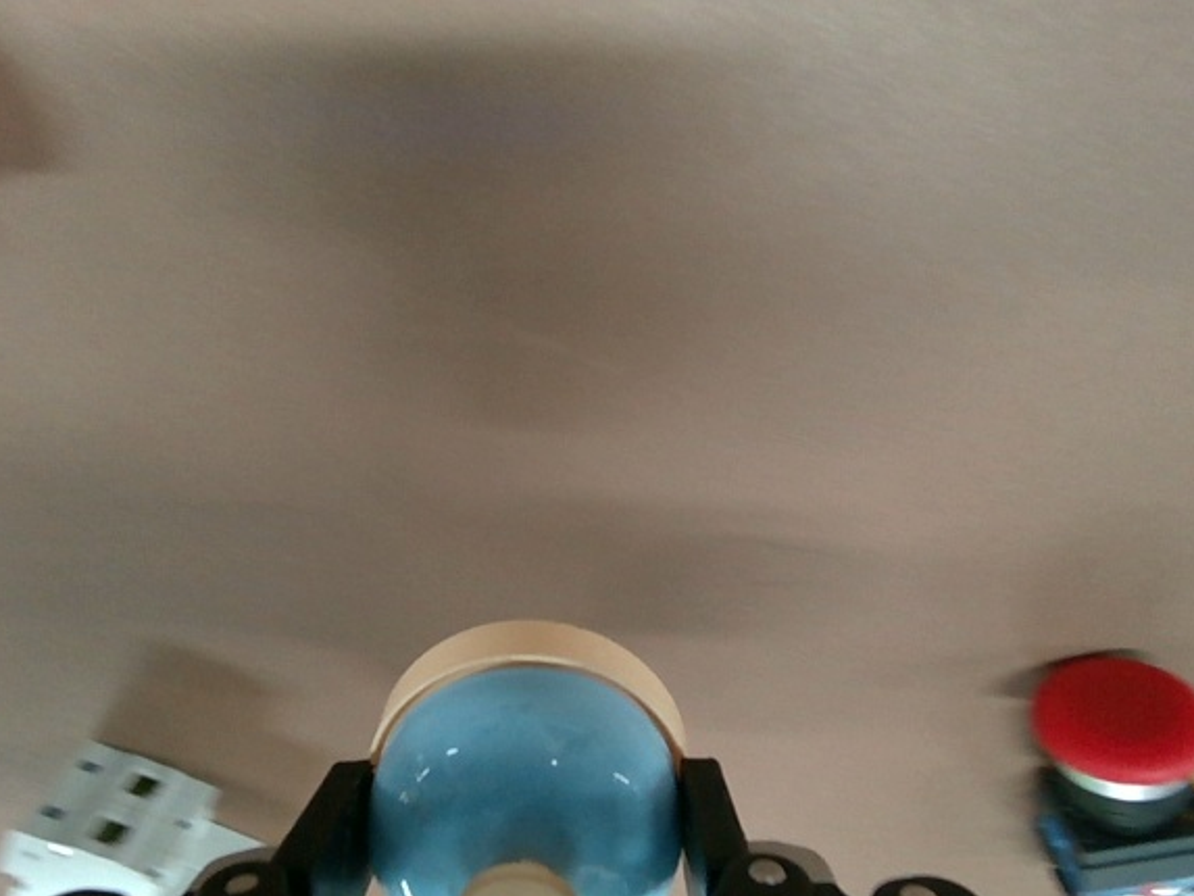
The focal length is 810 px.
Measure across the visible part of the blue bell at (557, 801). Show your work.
True size ≈ 5.4 cm
Edge pixels: (371, 801), (678, 801)
Size in pixels = 678 − 371 = 307 px
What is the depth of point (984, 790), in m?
0.235
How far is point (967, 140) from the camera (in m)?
0.157
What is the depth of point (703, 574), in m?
0.207
